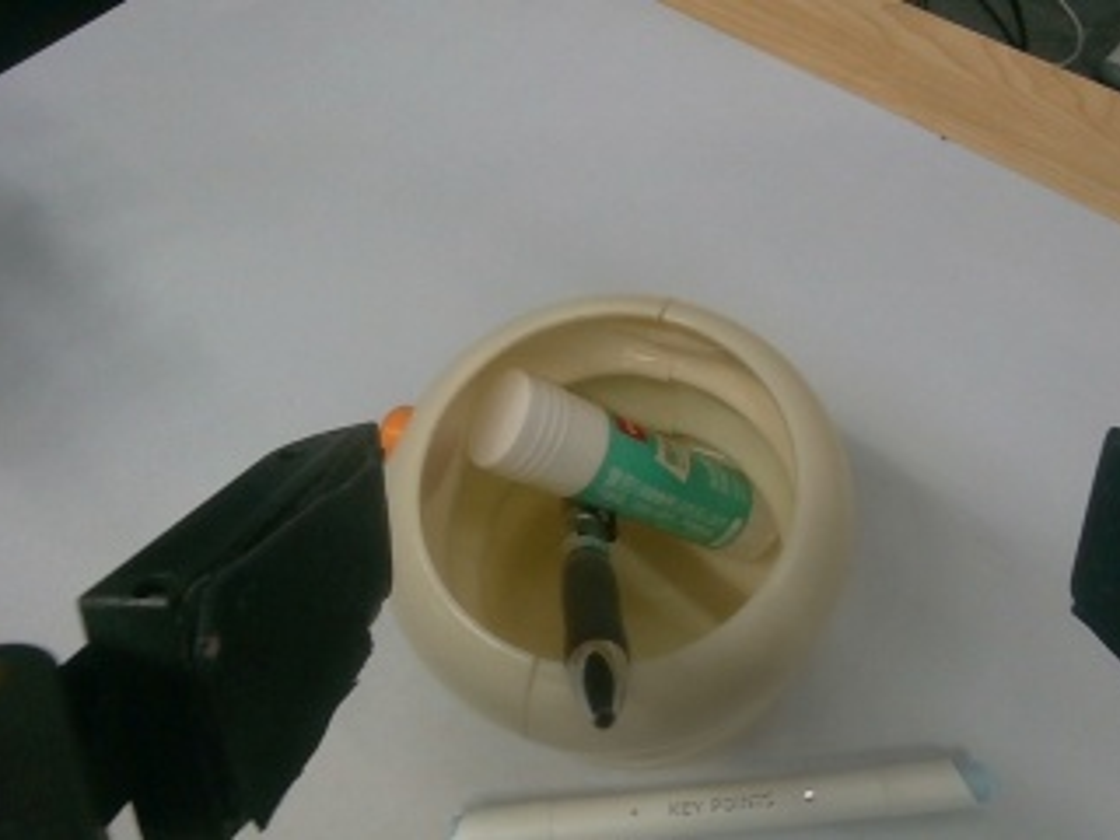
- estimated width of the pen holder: 9.6cm
